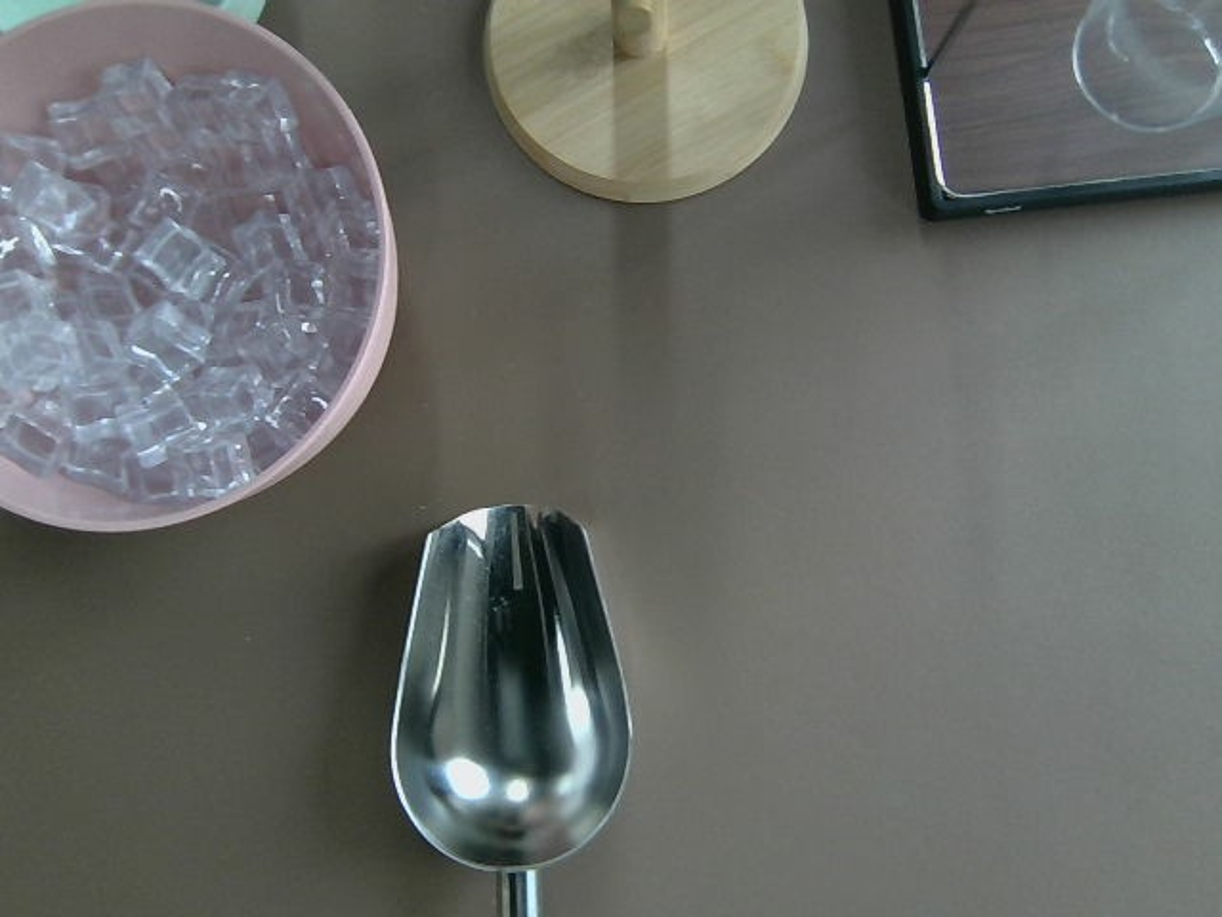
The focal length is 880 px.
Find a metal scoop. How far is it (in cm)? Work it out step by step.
Position in the image: (510, 698)
Edge pixels: (505, 873), (521, 507)
Span in the image = √((521 - 505)² + (873 - 507)²) = 366 px
True span ≈ 14.9 cm
Depth = focal length × true span / span in the image = 880 × 14.9 / 366 = 35.8 cm
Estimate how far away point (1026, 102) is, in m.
0.401
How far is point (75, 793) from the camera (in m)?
0.401
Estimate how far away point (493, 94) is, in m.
0.417
